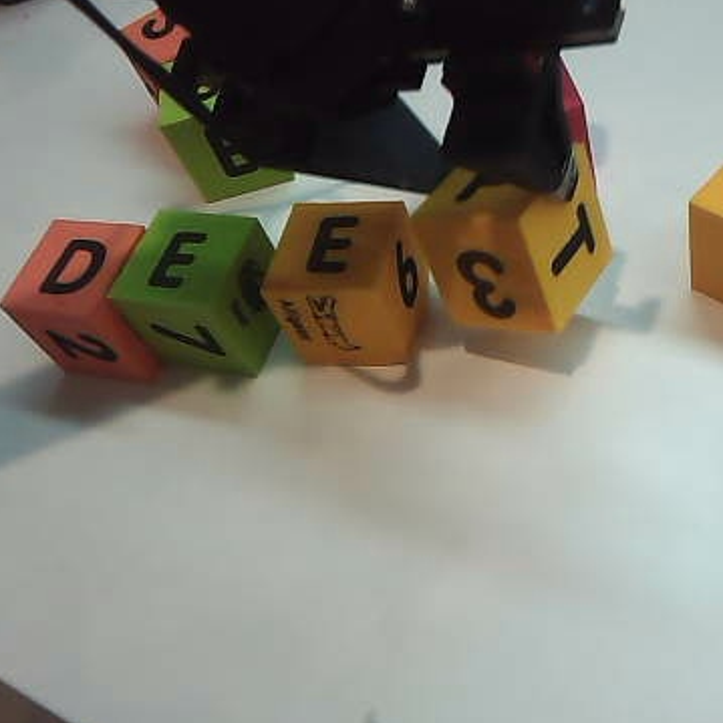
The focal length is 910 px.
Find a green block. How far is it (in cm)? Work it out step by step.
Position in the image: (188, 291)
Edges: (185, 363), (208, 214)
Size in pixels = sqrt((208 - 185)**2 + (363 - 214)**2) = 151 px
True size ~ 6.7 cm
Depth = focal length * true size / size in pixels = 910 * 6.7 / 151 = 40.4 cm
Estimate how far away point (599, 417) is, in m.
0.361
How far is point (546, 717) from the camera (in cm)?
30.3
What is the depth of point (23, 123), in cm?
56.2
